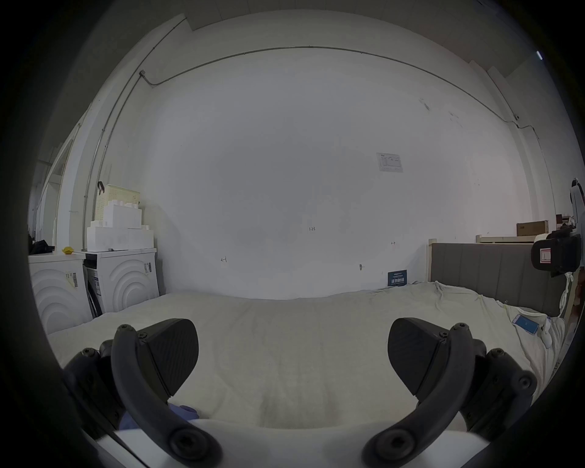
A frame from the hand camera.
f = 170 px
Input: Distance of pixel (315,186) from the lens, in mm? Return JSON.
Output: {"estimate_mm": 1185}
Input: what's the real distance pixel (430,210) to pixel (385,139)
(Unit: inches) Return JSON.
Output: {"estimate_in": 27.6}
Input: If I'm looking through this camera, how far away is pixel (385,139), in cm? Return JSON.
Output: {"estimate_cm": 117.7}
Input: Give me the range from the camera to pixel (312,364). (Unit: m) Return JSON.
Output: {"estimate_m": 0.428}
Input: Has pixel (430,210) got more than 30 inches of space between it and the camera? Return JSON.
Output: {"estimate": true}
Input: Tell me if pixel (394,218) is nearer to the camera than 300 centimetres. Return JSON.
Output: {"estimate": true}
